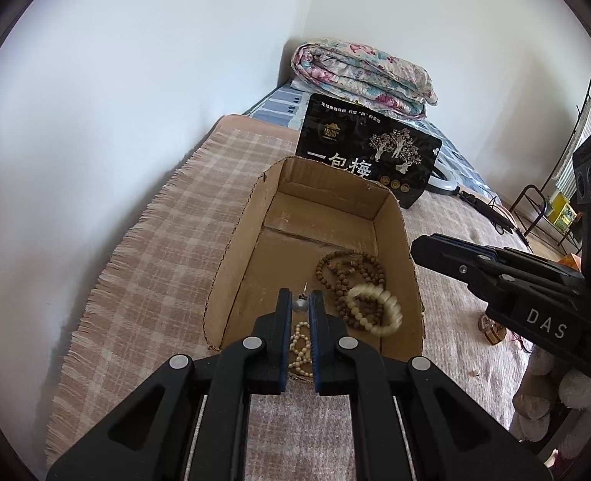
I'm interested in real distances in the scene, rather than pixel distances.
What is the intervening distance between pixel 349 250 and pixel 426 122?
151.3 cm

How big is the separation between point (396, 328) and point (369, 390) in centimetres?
17.4

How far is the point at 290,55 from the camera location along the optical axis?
3.238 ft

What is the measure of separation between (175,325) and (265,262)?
11.9cm

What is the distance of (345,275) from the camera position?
0.865 ft

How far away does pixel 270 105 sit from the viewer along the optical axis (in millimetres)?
725

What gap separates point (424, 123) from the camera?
3.960 feet

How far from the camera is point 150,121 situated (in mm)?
246

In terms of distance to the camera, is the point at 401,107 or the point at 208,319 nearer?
the point at 208,319

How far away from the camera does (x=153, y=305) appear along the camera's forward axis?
0.200 m

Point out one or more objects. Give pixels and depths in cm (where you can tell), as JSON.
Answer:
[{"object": "blurred pale bead bracelet", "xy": [375, 310]}, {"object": "brown bead necklace", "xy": [350, 277]}, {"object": "cardboard box", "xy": [237, 259], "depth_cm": 21.5}, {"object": "black pouch", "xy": [369, 157], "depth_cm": 36.5}, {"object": "small silver bead", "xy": [299, 304]}]

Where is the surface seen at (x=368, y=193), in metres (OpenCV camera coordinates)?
(0.105, -0.066, 0.324)

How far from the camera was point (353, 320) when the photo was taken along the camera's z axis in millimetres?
227

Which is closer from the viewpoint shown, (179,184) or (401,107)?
(179,184)

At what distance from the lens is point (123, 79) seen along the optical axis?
161 millimetres

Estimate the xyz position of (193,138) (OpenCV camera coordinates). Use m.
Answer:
(-0.194, -0.191, 0.391)

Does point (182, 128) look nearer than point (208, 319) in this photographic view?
No

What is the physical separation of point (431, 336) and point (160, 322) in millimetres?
302
